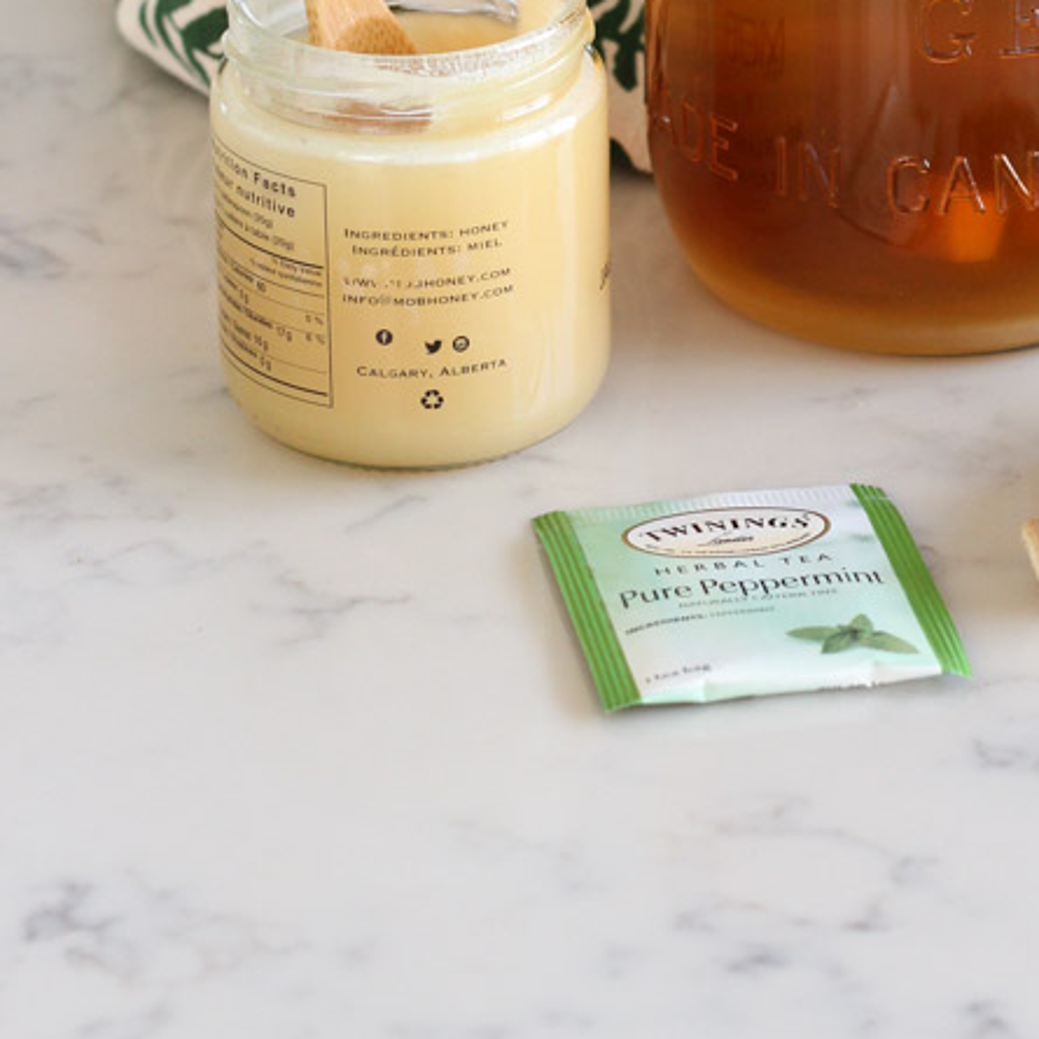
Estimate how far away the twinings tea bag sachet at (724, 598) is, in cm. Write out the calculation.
Edges: (567, 615), (932, 576)
True span ≈ 6.7 cm
Span in the image = √((932 - 567)² + (615 - 576)²) = 367 px
Focal length ≈ 5470 px
Depth = focal length · true span / span in the image = 5470 · 6.7 / 367 = 99.9 cm
